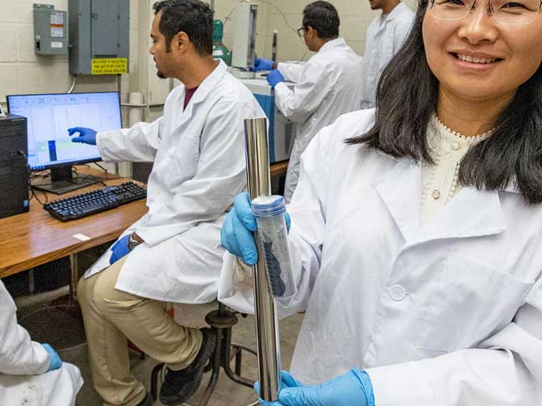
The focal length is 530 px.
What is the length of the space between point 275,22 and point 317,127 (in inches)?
65.8

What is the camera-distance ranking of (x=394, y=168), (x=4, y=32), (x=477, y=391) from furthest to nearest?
(x=4, y=32)
(x=394, y=168)
(x=477, y=391)

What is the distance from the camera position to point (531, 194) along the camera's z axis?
0.73 metres

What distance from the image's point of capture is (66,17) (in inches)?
97.7

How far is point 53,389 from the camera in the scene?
1.36 meters

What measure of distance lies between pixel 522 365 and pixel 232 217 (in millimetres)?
469

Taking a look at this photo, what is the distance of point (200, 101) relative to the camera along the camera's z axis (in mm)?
1833

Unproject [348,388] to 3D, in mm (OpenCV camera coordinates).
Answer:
(107, 251, 719)

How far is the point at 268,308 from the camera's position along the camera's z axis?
2.49 ft

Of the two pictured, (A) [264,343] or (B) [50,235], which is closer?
(A) [264,343]

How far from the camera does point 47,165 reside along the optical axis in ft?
7.19

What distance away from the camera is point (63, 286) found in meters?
2.87

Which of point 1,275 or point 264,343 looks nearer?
point 264,343

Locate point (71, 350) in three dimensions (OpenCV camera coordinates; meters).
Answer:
(-0.85, 0.63, 2.43)

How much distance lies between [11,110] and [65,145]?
10.2 inches

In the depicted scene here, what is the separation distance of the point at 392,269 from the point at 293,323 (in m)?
1.96

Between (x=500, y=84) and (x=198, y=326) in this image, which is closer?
(x=500, y=84)

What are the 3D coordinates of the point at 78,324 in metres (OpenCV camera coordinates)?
(-0.88, 0.56, 2.60)

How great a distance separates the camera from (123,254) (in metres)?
1.83

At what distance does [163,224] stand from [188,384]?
0.58 m

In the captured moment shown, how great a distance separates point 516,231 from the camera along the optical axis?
74 centimetres

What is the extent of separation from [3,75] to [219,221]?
1300mm

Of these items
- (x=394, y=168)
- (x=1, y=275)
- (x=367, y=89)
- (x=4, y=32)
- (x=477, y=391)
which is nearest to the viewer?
(x=477, y=391)
